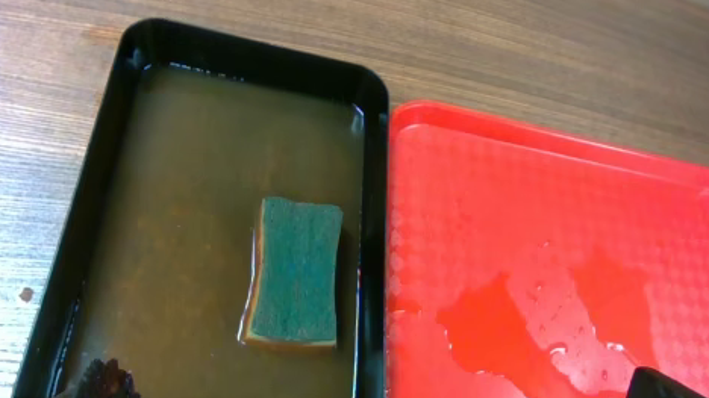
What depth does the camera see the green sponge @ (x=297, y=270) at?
305 millimeters.

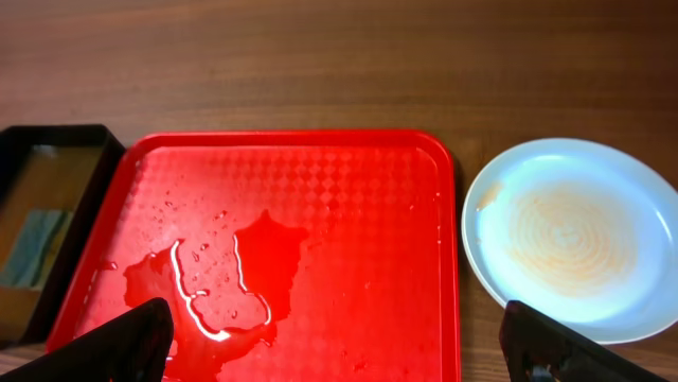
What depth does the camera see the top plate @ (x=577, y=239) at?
323 millimeters.

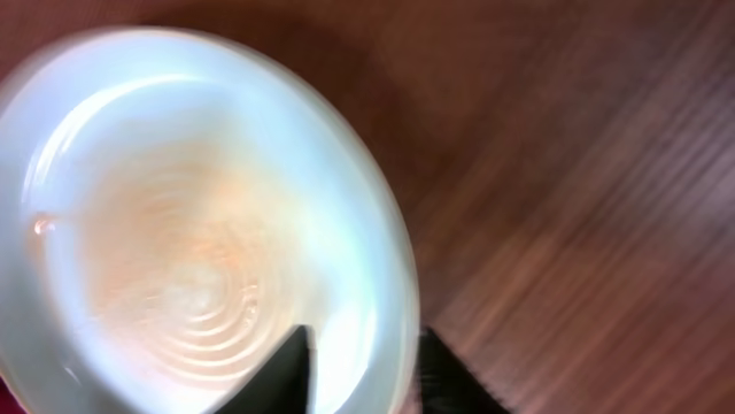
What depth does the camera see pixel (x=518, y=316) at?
133 millimeters.

